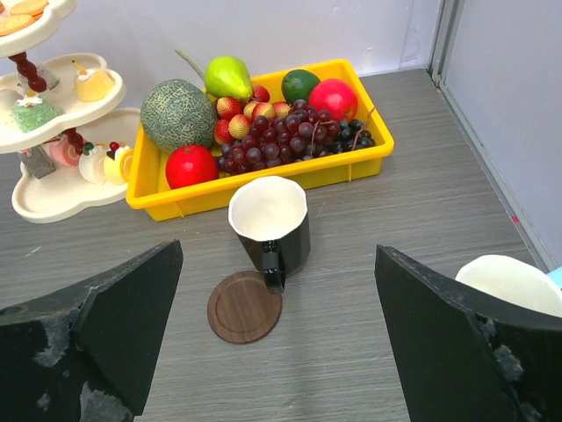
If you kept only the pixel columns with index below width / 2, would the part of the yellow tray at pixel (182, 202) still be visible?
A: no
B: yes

B

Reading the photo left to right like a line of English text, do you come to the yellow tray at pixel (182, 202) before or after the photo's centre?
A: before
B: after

A

